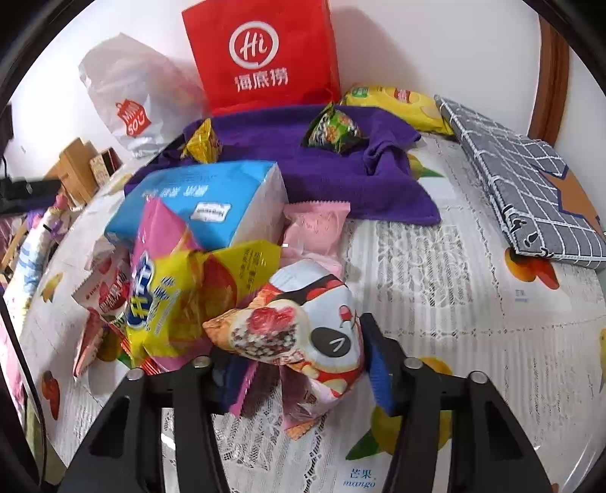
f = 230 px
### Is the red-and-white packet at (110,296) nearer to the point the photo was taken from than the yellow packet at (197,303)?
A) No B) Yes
A

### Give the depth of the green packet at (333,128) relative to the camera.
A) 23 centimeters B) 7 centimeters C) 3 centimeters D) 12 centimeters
A

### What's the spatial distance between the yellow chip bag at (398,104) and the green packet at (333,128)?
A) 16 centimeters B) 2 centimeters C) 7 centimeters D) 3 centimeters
A

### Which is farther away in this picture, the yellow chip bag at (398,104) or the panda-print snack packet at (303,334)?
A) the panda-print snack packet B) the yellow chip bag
B

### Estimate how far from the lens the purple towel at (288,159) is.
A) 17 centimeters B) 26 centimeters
B

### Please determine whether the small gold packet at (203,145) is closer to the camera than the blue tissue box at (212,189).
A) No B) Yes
A

